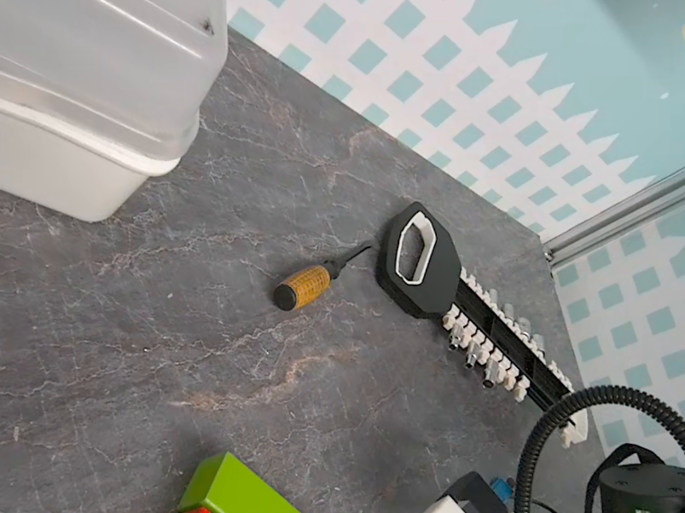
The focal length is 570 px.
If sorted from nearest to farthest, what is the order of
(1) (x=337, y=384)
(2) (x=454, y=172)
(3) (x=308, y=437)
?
(3) (x=308, y=437) < (1) (x=337, y=384) < (2) (x=454, y=172)

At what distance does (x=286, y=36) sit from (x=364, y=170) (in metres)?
0.14

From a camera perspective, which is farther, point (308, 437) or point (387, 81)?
point (387, 81)

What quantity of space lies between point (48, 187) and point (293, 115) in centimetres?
28.1

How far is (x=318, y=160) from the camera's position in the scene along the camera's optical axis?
1.761 feet

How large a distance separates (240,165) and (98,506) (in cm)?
26.7

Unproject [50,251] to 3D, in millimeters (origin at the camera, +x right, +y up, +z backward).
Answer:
(-160, 2, -301)

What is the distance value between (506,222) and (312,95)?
361 mm

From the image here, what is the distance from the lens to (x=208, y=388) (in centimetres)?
33.5

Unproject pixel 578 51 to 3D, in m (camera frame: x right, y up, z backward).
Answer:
(0.245, 0.198, -0.657)

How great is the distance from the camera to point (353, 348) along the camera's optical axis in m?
0.45

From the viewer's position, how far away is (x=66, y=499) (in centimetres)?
24.8

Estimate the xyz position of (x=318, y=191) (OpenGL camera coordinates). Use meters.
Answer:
(-0.024, 0.051, -0.515)

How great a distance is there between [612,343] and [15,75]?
0.83m

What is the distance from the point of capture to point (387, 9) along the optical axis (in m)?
0.58

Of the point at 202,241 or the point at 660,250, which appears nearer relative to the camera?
the point at 202,241

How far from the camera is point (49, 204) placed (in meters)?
0.30

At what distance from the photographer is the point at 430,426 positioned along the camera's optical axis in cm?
48.1

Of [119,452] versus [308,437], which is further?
[308,437]

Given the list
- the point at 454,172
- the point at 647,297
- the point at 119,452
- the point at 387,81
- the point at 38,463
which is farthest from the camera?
the point at 647,297

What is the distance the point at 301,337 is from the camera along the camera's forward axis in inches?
16.31

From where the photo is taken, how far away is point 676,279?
82.4cm
